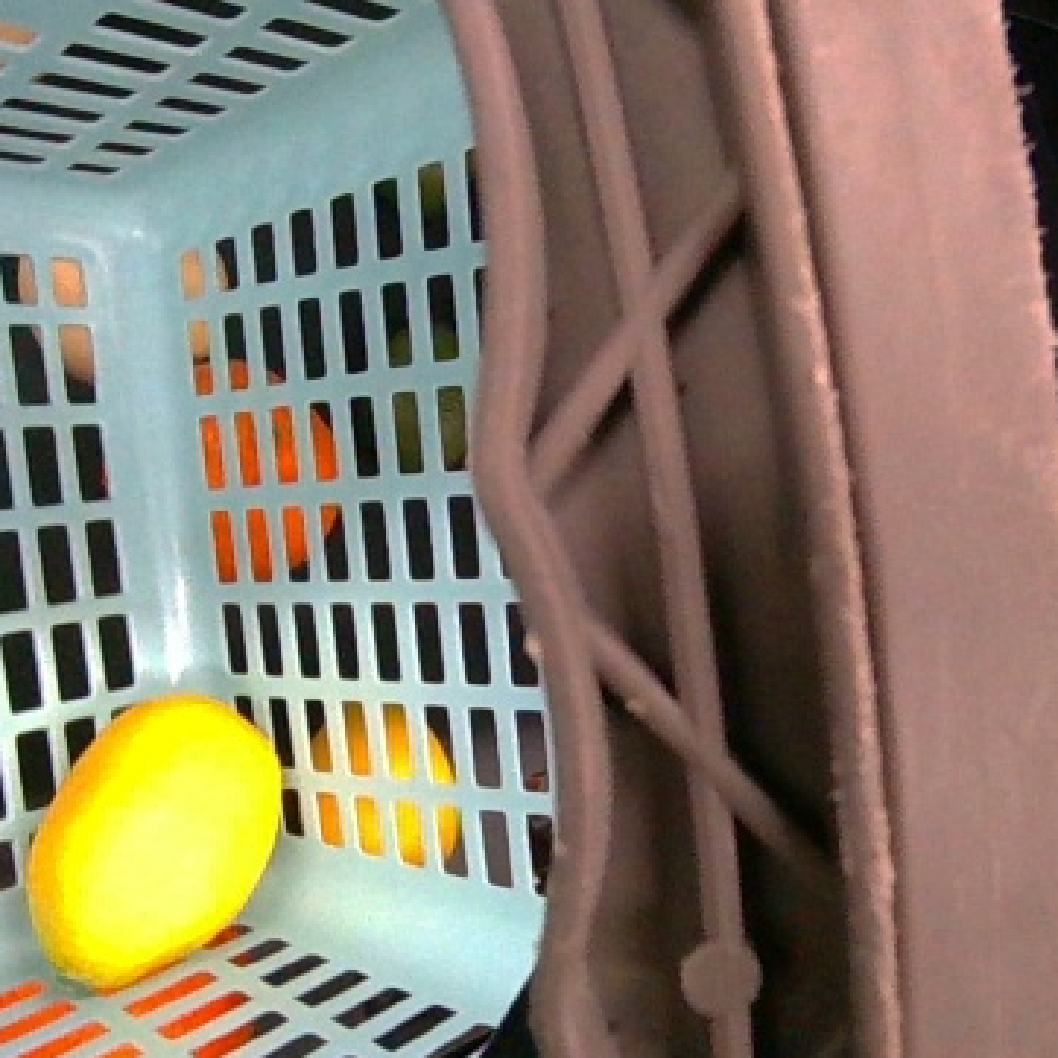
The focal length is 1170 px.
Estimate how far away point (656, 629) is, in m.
0.075
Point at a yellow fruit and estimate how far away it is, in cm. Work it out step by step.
Position in the image: (159, 834)
Endpoints: (66, 976), (238, 718)
Apparent size = √((238 − 66)² + (976 − 718)²) = 310 px
Real size ≈ 7.4 cm
Depth = focal length × real size / apparent size = 1170 × 7.4 / 310 = 27.9 cm
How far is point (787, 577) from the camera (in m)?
0.071
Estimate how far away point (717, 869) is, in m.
0.072
